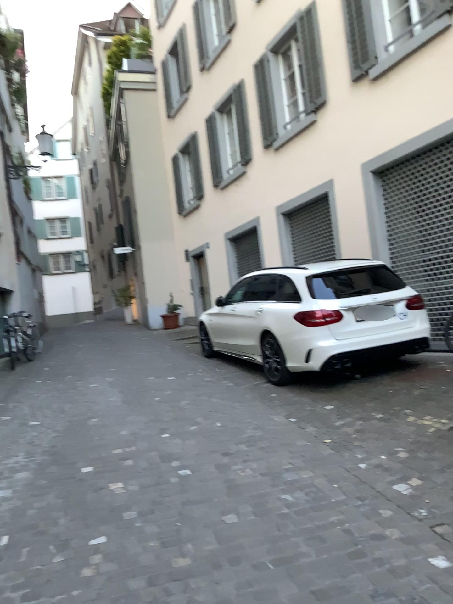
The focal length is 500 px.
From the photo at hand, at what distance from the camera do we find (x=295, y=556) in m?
2.44

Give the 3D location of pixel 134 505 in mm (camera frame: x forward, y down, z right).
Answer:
(3133, 1305, -567)

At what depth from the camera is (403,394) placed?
4770mm

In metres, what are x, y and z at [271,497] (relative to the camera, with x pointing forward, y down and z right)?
(3.09, 1.24, 0.28)

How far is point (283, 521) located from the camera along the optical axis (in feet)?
9.13

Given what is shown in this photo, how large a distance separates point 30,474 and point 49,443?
2.28ft

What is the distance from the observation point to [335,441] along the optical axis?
3990 millimetres

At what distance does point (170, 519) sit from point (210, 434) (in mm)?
1500

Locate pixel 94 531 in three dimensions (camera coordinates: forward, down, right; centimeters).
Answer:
(285, 133, -74)

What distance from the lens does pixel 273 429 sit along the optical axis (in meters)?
4.41

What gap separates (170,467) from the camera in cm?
370

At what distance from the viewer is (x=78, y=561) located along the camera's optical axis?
2559 millimetres

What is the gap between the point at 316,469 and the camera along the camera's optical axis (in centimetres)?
348

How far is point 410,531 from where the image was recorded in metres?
2.60
